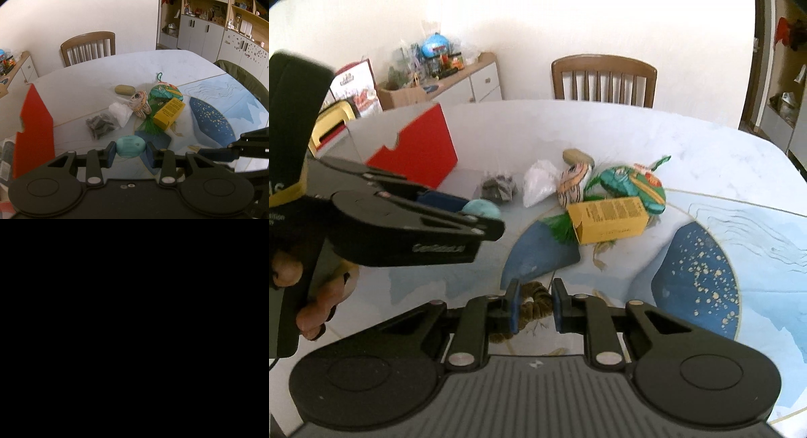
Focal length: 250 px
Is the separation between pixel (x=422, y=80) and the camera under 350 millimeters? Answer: Nope.
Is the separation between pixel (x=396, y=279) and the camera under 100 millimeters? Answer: Nope.
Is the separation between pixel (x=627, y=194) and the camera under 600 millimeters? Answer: Yep.
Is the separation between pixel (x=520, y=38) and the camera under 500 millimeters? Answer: Nope.
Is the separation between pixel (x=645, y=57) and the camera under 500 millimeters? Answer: Nope.
